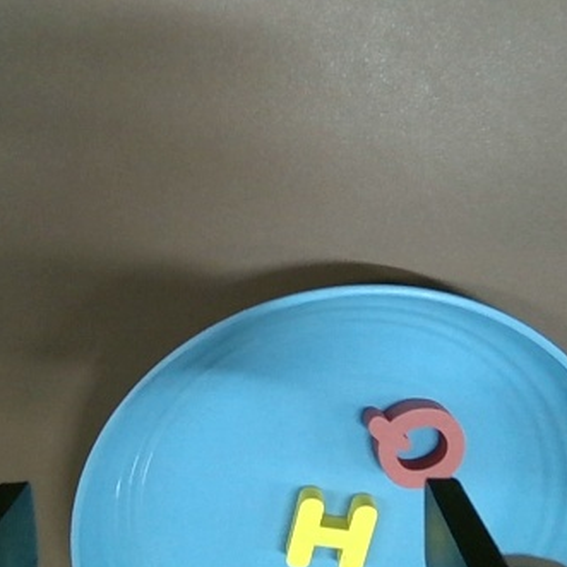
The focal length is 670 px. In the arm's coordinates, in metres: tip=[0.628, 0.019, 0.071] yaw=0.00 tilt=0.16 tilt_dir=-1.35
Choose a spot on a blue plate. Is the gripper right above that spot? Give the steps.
Blue plate: at (245, 417)
Where the gripper would land: (233, 369)
Offset right in the picture ≈ 0.004 m
Offset up in the picture ≈ -0.021 m
Picture right, in the arm's axes = (cos(yaw), sin(yaw)) = (cos(0.00), sin(0.00)) = (1.000, 0.000)
Picture up, in the arm's axes = (-sin(yaw), cos(yaw)) = (0.000, 1.000)
Move = offset right · picture right + offset up · picture up = 0.004 · (1.000, 0.000) + (-0.021) · (0.000, 1.000) = (0.004, -0.021) m
New position = tip + move = (0.628, 0.019) + (0.004, -0.021) = (0.632, -0.002) m
Distance to move = √(0.004² + (-0.021)²) = 0.021 m
Lined up (within 0.02 m)? 0.021 ≥ 0.02, so no
